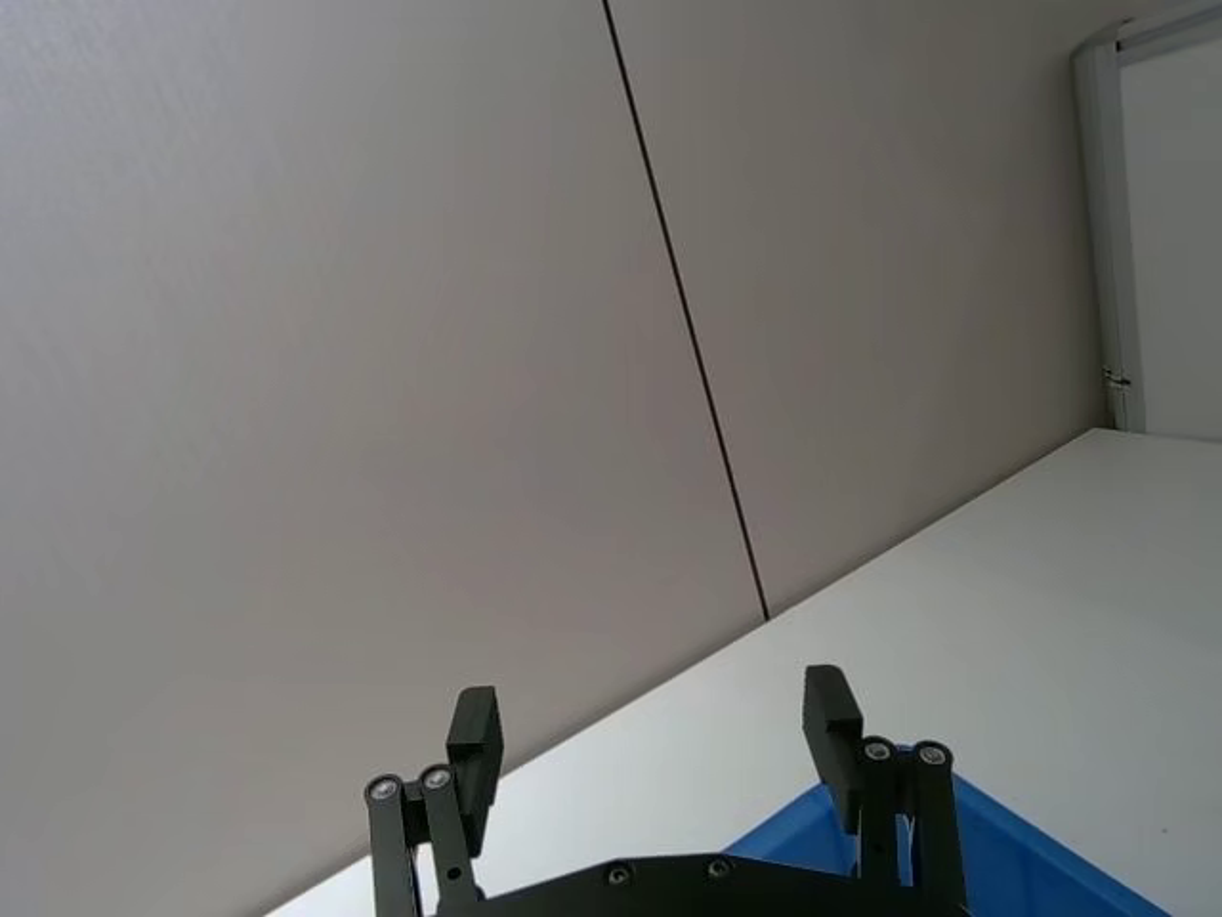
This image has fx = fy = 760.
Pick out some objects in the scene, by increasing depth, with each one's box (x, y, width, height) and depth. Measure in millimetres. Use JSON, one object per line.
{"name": "blue plastic bin", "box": [727, 778, 442, 139], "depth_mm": 290}
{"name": "whiteboard", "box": [1077, 4, 145, 437], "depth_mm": 589}

